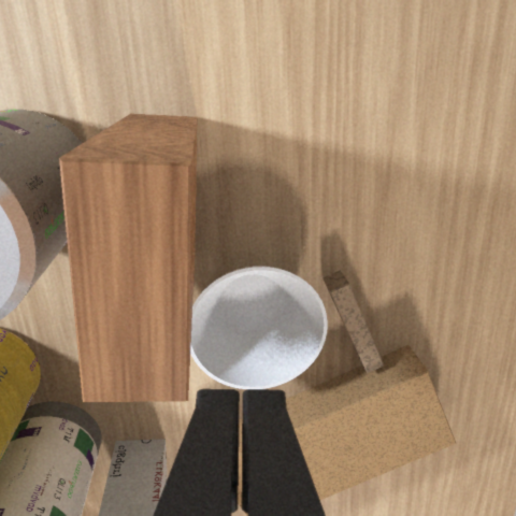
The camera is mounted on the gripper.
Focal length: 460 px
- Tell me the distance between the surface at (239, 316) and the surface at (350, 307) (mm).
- 72mm
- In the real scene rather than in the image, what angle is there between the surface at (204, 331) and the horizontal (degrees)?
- 61 degrees
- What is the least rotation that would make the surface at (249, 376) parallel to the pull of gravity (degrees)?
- 23 degrees
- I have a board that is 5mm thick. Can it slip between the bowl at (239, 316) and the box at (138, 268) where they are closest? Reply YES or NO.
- YES
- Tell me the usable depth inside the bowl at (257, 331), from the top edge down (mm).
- 33mm
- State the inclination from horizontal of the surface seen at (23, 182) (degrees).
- 90 degrees
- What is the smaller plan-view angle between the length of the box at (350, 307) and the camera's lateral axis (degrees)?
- 65 degrees
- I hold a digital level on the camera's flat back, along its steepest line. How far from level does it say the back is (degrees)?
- 23 degrees
